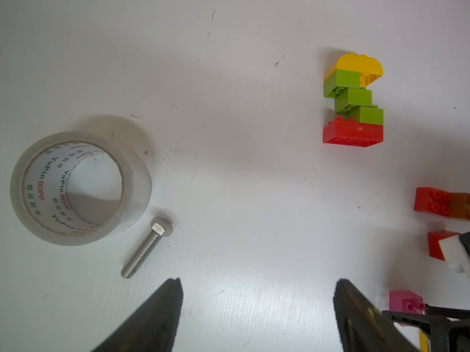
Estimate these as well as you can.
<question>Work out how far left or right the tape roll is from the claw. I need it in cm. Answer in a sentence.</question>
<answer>Relative to the jaws, the side-to-side position of the tape roll is 19.4 cm to the left.</answer>
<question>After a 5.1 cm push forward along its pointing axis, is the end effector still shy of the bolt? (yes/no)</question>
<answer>Yes.</answer>
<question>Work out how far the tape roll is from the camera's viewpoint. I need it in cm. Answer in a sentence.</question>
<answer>In this image, the depth of the tape roll is roughly 21.5 cm.</answer>
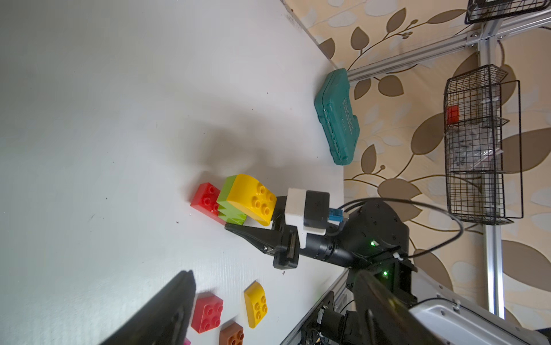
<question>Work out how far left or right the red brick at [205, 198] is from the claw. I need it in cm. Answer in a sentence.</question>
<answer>Relative to the jaws, the side-to-side position of the red brick at [205, 198] is 9.1 cm to the left.</answer>
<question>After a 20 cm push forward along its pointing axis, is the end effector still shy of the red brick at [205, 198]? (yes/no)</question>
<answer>No.</answer>
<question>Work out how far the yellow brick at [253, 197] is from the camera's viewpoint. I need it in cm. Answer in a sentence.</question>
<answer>In this image, the depth of the yellow brick at [253, 197] is roughly 22.9 cm.</answer>
